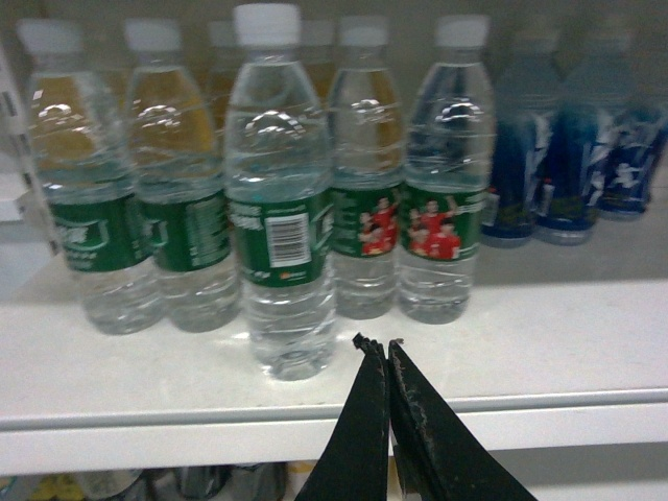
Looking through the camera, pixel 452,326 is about 347 millimetres away.
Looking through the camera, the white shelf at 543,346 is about 326 millimetres away.
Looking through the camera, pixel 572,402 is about 285 millimetres away.
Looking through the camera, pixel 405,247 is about 327 millimetres away.
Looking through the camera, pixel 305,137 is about 225 millimetres away.
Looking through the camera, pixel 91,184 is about 277 millimetres away.
